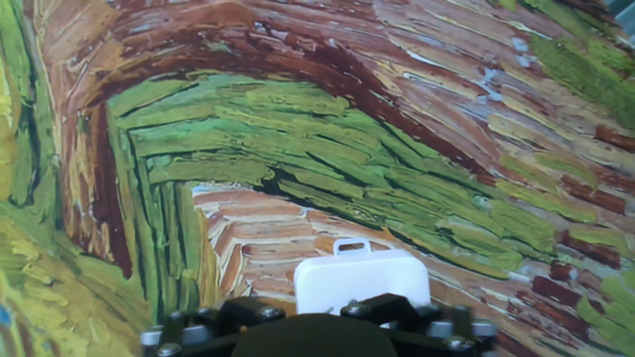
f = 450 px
From the viewpoint of this photo, pixel (x=487, y=158) is 273 mm away.
Measured from the camera, pixel (x=496, y=130) is 274 mm away.
The distance from the camera to pixel (x=110, y=205) is 248 mm.
The depth at pixel (x=528, y=27) is 275 mm.
Along the camera's viewing axis, pixel (x=512, y=74) is 274 mm out.
From the lens, pixel (x=362, y=116) is about 264 mm away.
